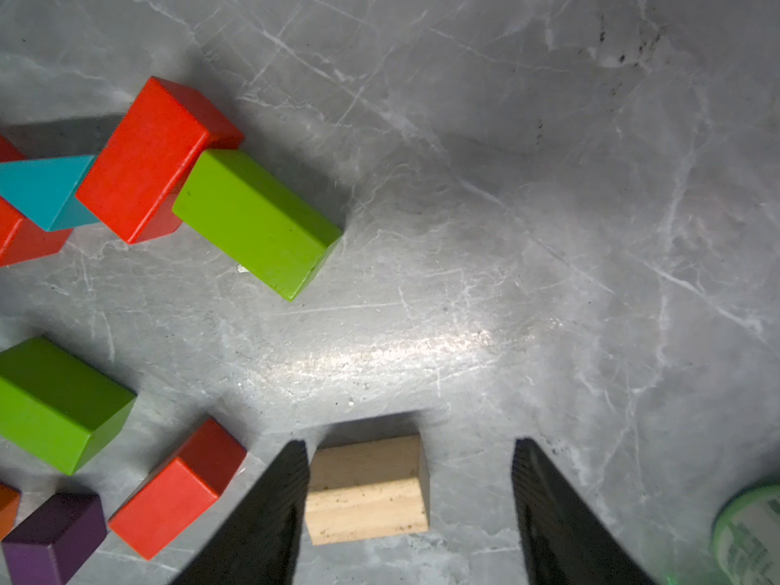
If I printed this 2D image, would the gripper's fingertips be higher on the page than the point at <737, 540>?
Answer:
yes
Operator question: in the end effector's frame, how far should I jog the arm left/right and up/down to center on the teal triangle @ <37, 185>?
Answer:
5.9in left / 1.8in up
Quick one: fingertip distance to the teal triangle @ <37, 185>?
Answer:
about 6.9in
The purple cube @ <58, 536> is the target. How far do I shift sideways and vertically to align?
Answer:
7.2in left / 5.0in down
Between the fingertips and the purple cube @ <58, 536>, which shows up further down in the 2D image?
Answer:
the purple cube @ <58, 536>
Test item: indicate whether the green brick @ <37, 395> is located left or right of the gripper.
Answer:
left
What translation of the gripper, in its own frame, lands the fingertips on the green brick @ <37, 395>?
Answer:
6.8in left / 1.8in down / 2.5in forward
